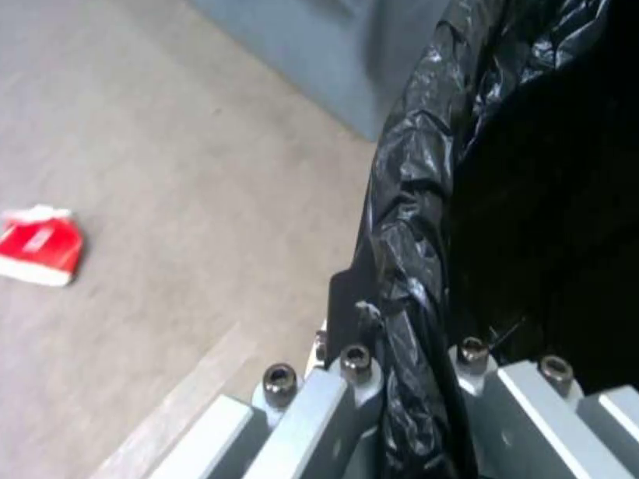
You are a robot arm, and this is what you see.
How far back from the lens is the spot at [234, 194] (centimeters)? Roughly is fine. Approximately 66 cm.
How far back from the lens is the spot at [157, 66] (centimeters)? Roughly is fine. Approximately 87 cm.
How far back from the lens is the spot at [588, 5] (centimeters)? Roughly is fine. Approximately 14 cm.
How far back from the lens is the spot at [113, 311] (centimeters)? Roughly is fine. Approximately 57 cm.
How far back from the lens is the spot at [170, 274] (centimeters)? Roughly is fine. Approximately 59 cm.
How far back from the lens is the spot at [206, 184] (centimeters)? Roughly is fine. Approximately 68 cm.
